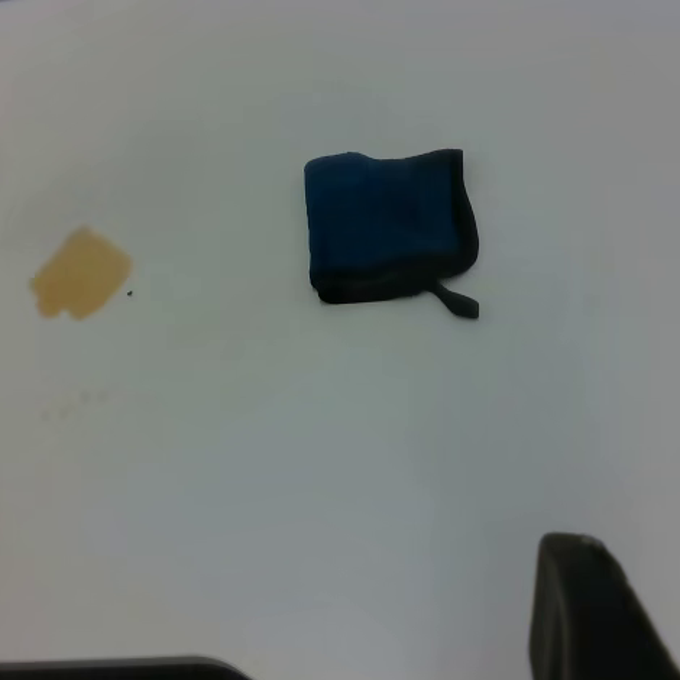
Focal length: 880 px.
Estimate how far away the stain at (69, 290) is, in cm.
62.0
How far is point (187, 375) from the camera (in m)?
0.552
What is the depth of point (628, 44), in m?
0.657
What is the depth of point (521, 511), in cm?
48.0
